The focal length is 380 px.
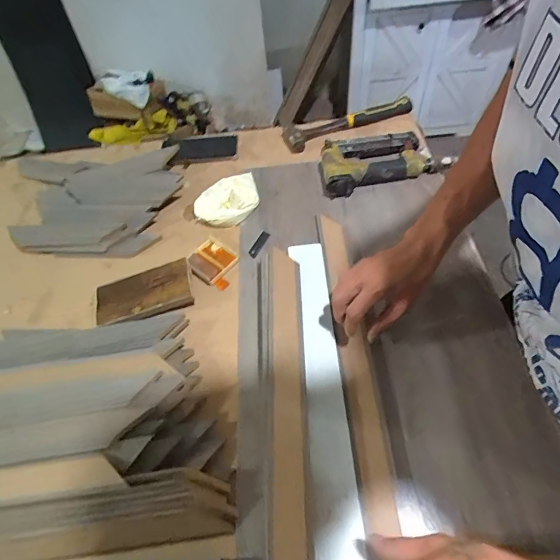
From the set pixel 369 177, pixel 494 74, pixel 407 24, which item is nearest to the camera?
pixel 369 177

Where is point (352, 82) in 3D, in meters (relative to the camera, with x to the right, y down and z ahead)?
(0.348, -0.953, 1.847)

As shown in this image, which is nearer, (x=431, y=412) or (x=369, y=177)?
(x=431, y=412)

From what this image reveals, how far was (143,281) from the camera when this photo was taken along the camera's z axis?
604 mm

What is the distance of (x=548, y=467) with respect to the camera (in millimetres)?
418

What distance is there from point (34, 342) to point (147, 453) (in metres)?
0.25

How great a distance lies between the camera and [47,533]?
39.5 centimetres

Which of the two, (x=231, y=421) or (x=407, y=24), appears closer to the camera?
(x=231, y=421)

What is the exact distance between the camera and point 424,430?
0.45 meters

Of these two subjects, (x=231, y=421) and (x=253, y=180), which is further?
(x=253, y=180)

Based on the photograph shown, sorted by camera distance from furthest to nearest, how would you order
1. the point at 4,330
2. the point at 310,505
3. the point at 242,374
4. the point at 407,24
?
the point at 407,24 → the point at 4,330 → the point at 242,374 → the point at 310,505

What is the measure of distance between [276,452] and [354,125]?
0.66 meters

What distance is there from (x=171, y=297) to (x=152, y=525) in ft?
0.94

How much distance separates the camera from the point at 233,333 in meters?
0.57

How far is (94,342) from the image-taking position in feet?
1.75

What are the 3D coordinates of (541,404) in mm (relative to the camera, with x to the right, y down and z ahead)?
(309, 147, 452)

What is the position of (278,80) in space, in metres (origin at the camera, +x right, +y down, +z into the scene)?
(-0.008, -1.130, 2.159)

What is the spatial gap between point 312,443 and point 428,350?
7.85 inches

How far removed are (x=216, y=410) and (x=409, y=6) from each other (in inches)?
71.44

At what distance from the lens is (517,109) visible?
0.921 feet

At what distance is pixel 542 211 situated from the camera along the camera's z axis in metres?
0.28

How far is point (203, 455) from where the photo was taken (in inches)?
17.69

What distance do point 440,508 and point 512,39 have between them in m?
2.09
